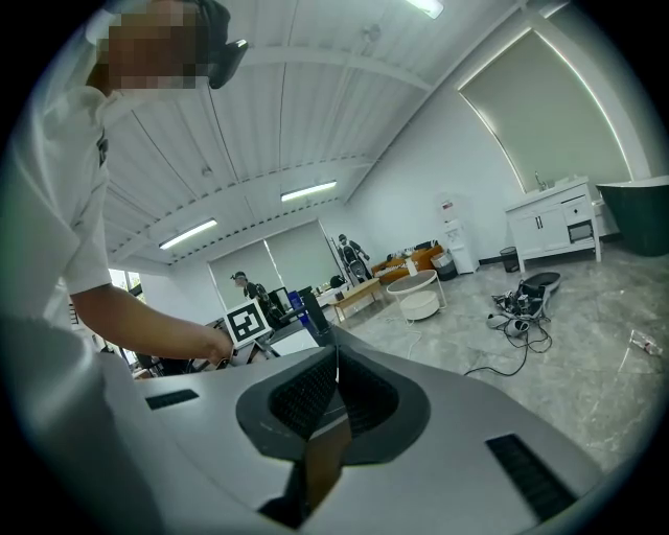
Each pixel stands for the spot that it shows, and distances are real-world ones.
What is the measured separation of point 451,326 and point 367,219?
3.69 metres

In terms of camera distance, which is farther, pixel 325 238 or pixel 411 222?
pixel 325 238

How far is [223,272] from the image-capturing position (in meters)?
3.97

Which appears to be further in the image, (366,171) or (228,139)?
(366,171)

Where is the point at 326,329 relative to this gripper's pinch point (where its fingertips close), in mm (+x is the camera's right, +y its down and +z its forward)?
(-31, 186, 483)

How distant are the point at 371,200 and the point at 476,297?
333.8 centimetres

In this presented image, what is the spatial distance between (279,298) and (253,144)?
3235 millimetres

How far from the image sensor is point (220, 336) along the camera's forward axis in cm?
22.4

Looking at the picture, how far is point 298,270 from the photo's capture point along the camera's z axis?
4.66 m

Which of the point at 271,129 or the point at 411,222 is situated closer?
the point at 271,129

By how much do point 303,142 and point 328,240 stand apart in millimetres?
3039

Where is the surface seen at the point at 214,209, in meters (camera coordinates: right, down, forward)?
(-2.384, -1.154, 2.537)

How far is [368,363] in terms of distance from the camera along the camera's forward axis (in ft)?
0.29

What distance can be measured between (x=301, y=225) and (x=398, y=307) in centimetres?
370.9

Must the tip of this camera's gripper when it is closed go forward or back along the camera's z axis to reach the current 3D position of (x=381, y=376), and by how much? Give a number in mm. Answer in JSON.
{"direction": "back", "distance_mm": 31}

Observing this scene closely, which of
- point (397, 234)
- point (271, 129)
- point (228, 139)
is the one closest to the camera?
point (228, 139)

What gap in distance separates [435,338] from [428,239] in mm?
2332

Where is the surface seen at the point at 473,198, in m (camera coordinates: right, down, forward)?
(2.125, -1.095, 1.877)

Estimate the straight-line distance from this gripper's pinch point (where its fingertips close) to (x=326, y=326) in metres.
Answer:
0.52

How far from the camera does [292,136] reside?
72.93 inches

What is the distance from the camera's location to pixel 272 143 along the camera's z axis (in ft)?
6.00

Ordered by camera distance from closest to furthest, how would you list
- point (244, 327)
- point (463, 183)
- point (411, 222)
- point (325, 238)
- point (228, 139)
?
point (244, 327), point (228, 139), point (463, 183), point (411, 222), point (325, 238)

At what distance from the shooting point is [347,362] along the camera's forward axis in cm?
9.5

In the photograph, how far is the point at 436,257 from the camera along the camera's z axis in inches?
96.75

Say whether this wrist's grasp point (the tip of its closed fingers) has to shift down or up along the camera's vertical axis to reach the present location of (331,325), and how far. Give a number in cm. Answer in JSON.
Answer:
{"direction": "down", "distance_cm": 17.9}

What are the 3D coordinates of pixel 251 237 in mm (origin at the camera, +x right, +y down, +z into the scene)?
(-2442, -878, 4167)

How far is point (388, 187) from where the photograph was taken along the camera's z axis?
10.825 feet
